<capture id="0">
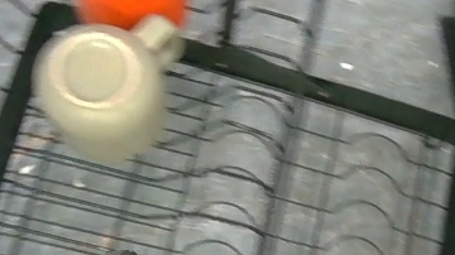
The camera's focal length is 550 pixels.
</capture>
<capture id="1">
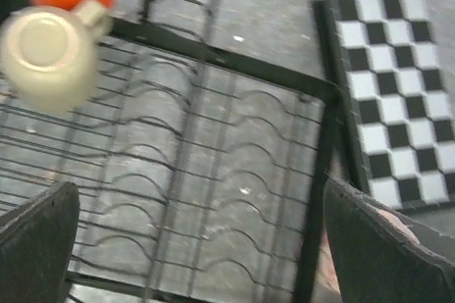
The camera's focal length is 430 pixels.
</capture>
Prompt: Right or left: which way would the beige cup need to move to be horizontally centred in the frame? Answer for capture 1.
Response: Right.

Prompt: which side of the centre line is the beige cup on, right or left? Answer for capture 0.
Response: Left.

